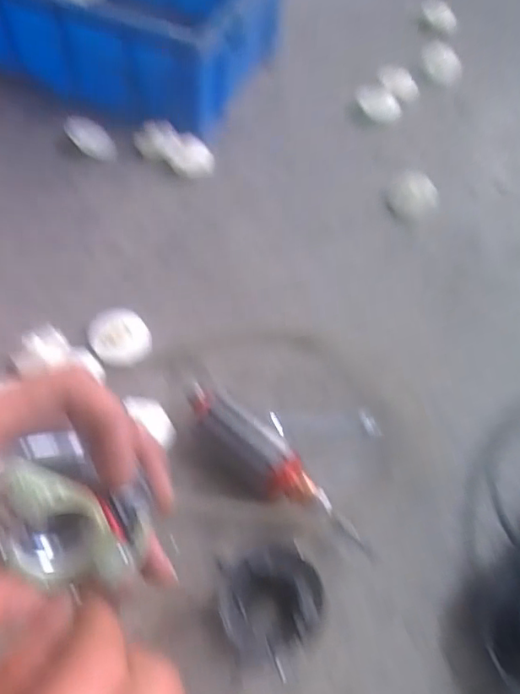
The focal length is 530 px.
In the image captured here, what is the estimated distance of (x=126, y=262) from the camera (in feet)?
2.019

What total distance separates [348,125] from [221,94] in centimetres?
18.5

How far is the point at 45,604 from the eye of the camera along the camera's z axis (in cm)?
19.4

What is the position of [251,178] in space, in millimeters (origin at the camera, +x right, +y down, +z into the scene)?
(-10, -219, 693)

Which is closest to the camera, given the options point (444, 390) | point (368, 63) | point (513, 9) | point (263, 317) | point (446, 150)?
point (444, 390)

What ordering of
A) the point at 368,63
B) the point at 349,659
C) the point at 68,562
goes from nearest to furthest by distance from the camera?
the point at 68,562 → the point at 349,659 → the point at 368,63

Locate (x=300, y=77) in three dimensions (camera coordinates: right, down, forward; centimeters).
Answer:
(8.8, -59.5, 117.4)

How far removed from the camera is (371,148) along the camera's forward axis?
0.712 meters

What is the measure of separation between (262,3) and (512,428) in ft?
1.893

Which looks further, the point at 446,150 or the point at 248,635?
the point at 446,150

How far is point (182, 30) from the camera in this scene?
0.617 m

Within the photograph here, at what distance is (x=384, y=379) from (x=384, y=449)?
0.075 metres

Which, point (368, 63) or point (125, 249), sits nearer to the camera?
point (125, 249)

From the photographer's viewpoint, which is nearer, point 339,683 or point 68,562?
point 68,562

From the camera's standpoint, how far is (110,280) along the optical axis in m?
0.617

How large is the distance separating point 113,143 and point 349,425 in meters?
0.470

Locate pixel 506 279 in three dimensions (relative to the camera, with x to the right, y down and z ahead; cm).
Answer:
(29.5, -8.0, 63.7)

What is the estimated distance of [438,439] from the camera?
1.684 feet

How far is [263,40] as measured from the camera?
71.3cm

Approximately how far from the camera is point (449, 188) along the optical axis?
27.49 inches

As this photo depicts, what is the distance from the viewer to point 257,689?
400mm

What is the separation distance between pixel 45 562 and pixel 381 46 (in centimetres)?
120.5

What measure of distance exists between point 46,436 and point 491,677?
1.294 ft
